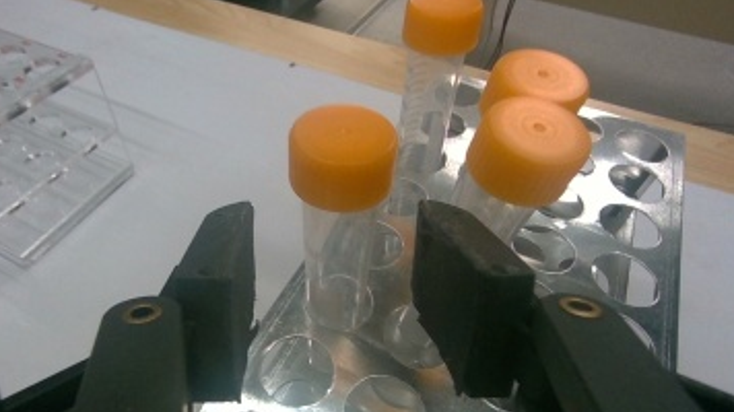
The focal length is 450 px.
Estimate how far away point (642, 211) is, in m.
0.148
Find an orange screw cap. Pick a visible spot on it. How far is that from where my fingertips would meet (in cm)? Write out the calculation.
Where the fingertips would meet: pixel (338, 269), depth ≈ 11.2 cm
Orange screw cap: pixel (444, 17), depth ≈ 11.9 cm
Ahead = object depth − fingertip depth = 11.9 − 11.2 = 0.7 cm
Right of the fingertips ≈ 2.9 cm
Down from the fingertips ≈ -6.7 cm
Distance = √(ahead² + right² + down²) = √(0.7² + 2.9² + (-6.7)²) = 7.3 cm
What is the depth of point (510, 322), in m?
0.073
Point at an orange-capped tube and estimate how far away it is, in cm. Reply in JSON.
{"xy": [343, 134], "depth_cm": 8.3}
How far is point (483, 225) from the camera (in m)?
0.087
